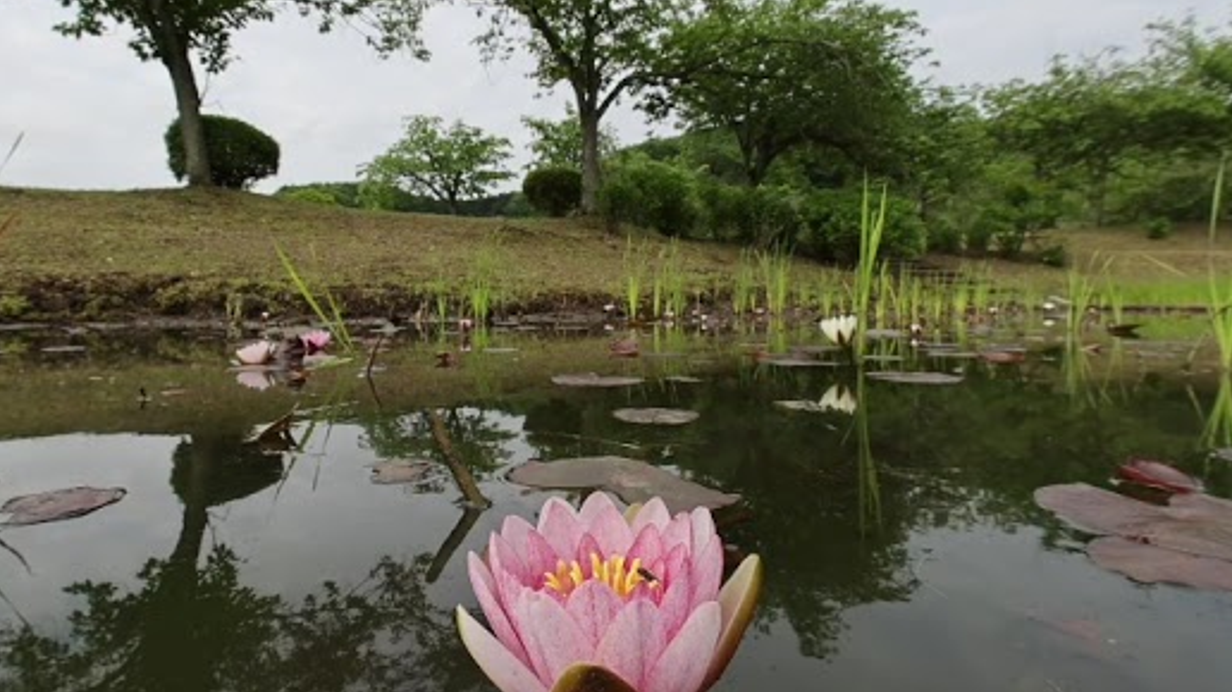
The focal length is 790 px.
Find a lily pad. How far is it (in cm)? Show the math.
Pixel: (621, 480)
Edge pixels: (509, 471), (738, 497)
Apparent size = sqrt((738 - 509)**2 + (497 - 471)**2) = 230 px
Physical size ~ 15.4 cm
Depth = focal length * physical size / apparent size = 790 * 15.4 / 230 = 52.9 cm
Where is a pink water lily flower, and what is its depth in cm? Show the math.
Pixel: (607, 614)
Edge pixels: (462, 628), (755, 600)
Apparent size = sqrt((755 - 462)**2 + (628 - 600)**2) = 294 px
Physical size ~ 10.7 cm
Depth = focal length * physical size / apparent size = 790 * 10.7 / 294 = 28.8 cm
